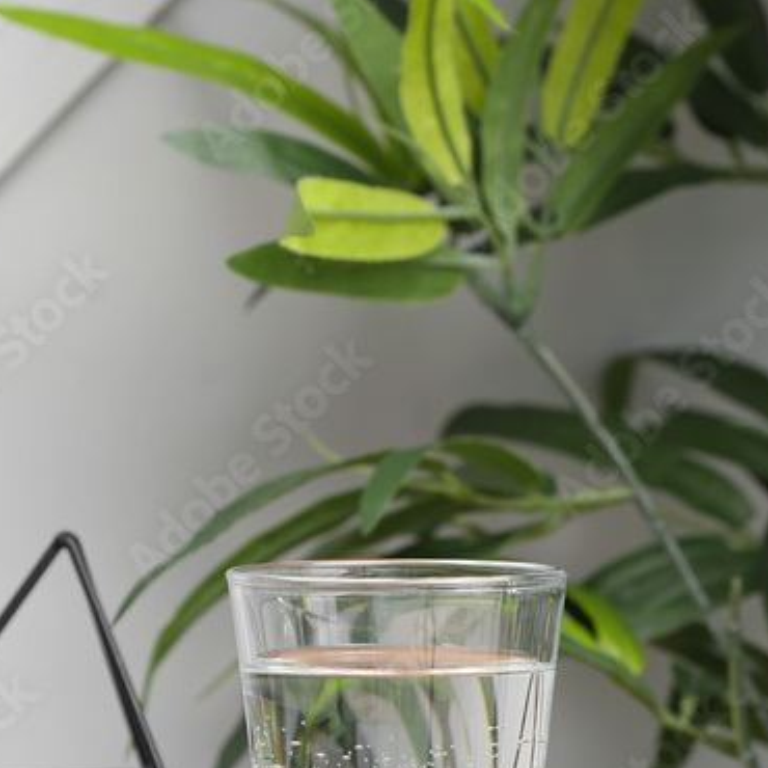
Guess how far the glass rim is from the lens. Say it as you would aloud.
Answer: Five hundred fifty-six millimetres.
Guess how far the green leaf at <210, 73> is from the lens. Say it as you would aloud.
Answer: Six hundred eighty-two millimetres.
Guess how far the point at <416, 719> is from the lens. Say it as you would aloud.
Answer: Five hundred twenty-one millimetres.
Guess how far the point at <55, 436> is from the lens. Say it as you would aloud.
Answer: Seven hundred ninety-nine millimetres.
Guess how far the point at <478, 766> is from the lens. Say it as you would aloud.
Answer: Five hundred twenty-five millimetres.
